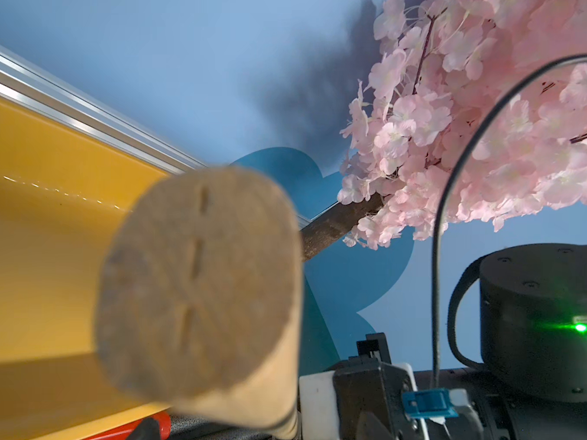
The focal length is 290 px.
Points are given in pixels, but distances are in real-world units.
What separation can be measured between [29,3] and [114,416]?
305 mm

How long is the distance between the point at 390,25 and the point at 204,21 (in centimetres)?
20.2

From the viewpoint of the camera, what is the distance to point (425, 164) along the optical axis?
1.359ft

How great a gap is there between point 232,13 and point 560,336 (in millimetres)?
356

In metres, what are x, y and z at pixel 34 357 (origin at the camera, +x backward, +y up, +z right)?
(-0.193, -0.099, -0.201)

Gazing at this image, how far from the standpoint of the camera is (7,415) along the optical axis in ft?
0.53

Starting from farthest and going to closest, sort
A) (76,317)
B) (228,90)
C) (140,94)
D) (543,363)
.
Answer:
1. (228,90)
2. (140,94)
3. (76,317)
4. (543,363)

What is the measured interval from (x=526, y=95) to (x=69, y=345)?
48.1cm

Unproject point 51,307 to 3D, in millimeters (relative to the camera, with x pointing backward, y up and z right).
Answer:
(-220, -70, -209)

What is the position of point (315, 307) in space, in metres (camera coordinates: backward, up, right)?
(-0.744, -0.214, 0.053)

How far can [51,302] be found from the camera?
0.22m

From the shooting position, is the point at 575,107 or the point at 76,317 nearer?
the point at 76,317

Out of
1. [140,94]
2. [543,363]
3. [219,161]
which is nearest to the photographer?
[543,363]

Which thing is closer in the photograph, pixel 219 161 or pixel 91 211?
pixel 91 211

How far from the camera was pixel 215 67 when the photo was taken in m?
0.35

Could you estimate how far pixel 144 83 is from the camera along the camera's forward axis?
1.056 ft

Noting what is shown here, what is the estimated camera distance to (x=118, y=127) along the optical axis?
0.951ft

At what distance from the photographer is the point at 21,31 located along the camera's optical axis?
0.777ft

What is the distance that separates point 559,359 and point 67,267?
361 mm

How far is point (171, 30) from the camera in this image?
0.30 meters

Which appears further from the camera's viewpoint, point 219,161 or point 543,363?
point 219,161

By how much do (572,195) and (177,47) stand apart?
409 mm

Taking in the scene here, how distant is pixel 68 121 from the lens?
0.26 metres
